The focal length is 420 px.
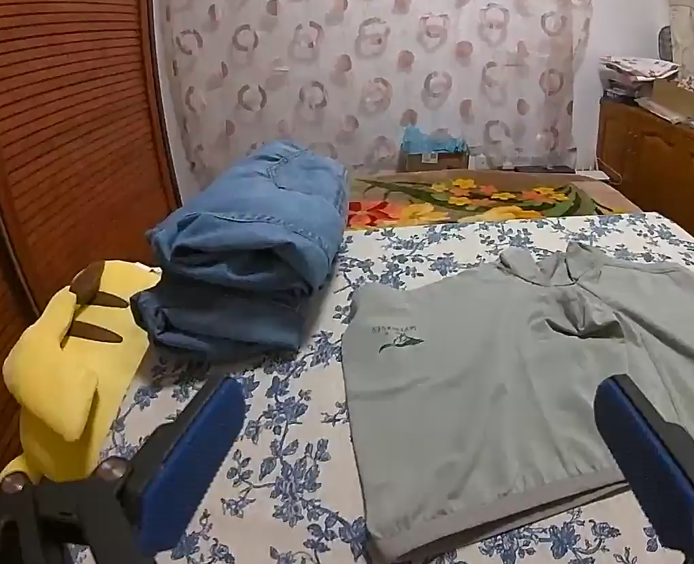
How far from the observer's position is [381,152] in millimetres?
2147

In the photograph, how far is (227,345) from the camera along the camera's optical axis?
339 mm

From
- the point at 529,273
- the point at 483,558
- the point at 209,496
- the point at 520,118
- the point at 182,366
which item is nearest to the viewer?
the point at 483,558

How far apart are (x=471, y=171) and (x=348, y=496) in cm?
145.5

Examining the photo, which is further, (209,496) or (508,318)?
(508,318)

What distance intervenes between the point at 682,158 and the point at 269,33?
2046 mm

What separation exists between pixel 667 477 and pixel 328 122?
2.19 meters

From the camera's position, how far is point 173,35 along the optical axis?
180.9 cm

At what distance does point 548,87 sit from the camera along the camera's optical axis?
1.84 m

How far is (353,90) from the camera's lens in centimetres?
197.8

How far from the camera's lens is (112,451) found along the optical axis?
275 millimetres

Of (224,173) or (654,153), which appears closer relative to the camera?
(224,173)

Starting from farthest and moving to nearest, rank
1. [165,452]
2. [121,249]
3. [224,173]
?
[121,249], [224,173], [165,452]

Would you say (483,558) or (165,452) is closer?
(165,452)

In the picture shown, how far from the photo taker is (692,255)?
403 millimetres

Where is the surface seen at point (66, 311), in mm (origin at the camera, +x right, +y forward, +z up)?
(-425, 524, -50)

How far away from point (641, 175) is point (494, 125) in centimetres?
82.4

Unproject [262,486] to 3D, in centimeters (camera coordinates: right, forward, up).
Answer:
(-6.0, 25.0, -13.4)

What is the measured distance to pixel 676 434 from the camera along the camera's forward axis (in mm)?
65

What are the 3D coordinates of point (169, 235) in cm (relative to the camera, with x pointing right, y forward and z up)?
(-14.9, 32.4, 3.6)

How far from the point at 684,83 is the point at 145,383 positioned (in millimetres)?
2233

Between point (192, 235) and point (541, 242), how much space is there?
395 mm

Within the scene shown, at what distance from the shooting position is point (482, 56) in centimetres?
183.6
